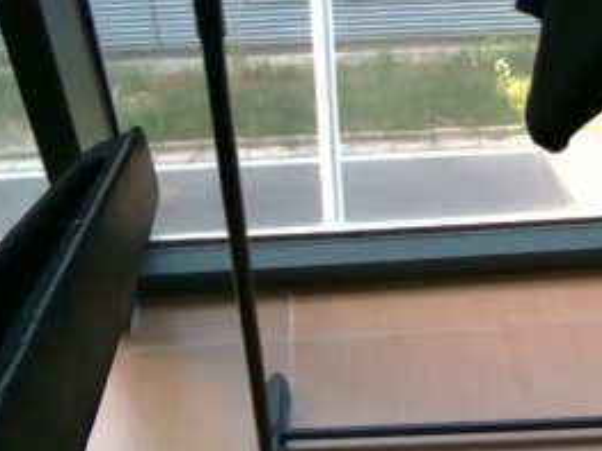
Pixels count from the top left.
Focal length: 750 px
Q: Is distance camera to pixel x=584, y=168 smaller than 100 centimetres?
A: no
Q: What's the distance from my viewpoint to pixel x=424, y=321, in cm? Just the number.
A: 117.7
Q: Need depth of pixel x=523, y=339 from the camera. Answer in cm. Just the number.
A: 113.5
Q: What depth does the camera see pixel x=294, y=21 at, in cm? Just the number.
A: 108.1
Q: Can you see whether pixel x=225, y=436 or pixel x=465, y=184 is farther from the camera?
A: pixel x=465, y=184
